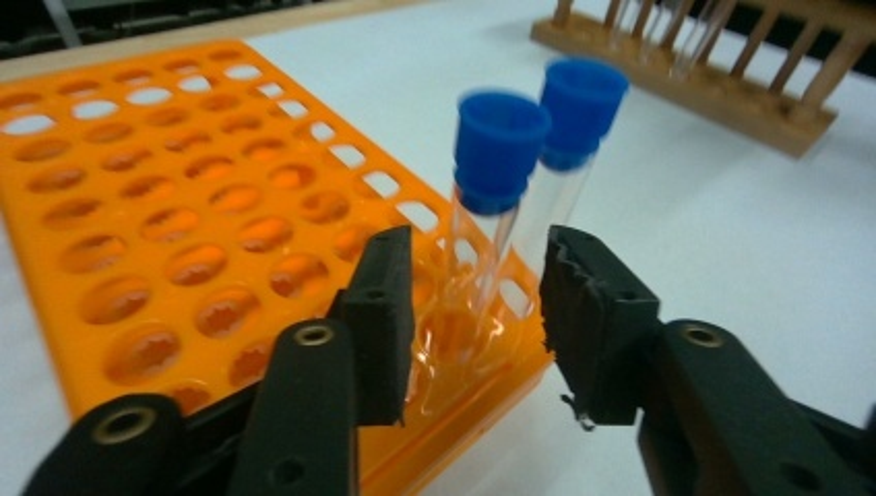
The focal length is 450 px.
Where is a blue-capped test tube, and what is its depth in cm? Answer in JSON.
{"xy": [585, 85], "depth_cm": 8.7}
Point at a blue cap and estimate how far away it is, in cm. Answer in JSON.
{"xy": [503, 120], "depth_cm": 8.0}
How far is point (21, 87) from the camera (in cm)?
19.8
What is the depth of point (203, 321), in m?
0.126
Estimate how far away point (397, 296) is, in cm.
7.6
